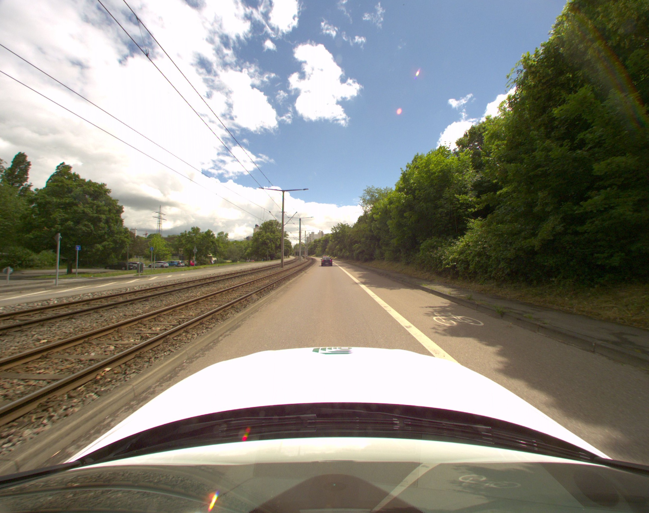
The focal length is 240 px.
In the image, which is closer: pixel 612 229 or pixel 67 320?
pixel 612 229

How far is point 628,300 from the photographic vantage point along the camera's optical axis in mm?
5089

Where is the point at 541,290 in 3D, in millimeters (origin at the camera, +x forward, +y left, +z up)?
(7180, -6281, -1032)

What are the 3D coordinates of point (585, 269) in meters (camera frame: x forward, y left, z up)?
(6.17, -6.51, -0.37)

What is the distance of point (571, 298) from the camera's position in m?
6.15

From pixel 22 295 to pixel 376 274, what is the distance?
2000 centimetres

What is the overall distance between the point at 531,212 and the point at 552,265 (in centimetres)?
172

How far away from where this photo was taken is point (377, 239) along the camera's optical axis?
115ft

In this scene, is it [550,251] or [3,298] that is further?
[3,298]

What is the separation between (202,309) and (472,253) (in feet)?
34.1

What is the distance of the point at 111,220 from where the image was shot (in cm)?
2809

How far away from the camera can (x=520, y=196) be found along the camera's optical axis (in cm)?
694

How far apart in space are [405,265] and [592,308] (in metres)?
15.5

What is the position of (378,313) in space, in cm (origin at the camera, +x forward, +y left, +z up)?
(640, -131, -152)

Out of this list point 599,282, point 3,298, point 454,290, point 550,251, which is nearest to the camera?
point 599,282

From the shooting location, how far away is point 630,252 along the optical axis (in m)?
5.33

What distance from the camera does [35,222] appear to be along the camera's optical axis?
2651 centimetres

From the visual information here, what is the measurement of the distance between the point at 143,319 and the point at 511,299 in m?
10.2

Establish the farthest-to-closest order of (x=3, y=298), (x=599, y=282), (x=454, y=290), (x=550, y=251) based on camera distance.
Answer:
(x=3, y=298)
(x=454, y=290)
(x=550, y=251)
(x=599, y=282)

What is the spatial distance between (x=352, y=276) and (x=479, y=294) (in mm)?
10281

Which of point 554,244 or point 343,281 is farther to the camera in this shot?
point 343,281

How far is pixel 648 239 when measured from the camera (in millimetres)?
5303

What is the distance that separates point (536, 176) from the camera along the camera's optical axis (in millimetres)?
6443
